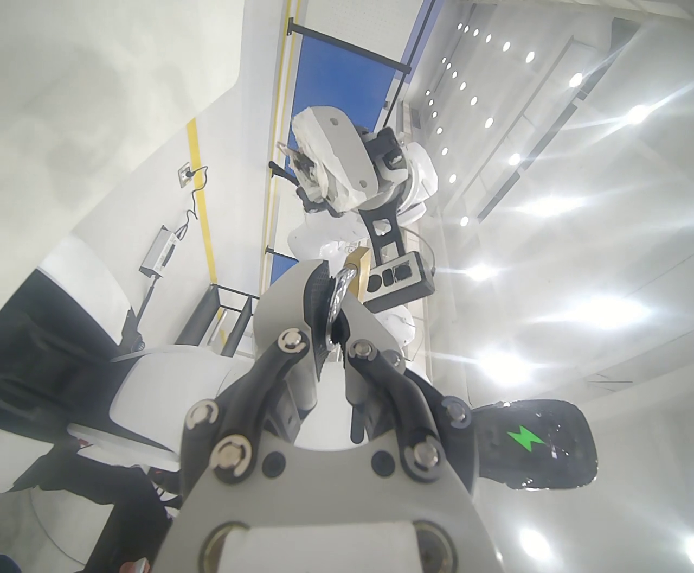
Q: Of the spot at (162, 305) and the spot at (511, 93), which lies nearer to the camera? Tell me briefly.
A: the spot at (162, 305)
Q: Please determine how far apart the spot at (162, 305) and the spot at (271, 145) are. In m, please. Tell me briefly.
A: Around 2.28m.
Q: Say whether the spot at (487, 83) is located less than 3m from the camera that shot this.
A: no
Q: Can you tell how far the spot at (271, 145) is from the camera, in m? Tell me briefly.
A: Roughly 3.06m.
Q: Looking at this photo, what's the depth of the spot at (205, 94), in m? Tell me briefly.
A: About 0.43m from the camera.
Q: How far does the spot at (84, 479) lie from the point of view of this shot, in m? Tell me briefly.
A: Roughly 0.89m from the viewpoint.
